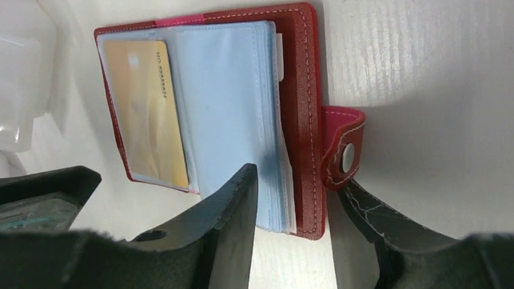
Hooking the gold card at (137, 61) and towing it rightward across the picture would take it which way, toward the centre or away from the centre?
=> toward the centre
Picture this frame reflected across its horizontal center line. On which side of the small red leather-like folding wallet at (323, 128), right or left, does the gold card at (137, 61) land?
=> left
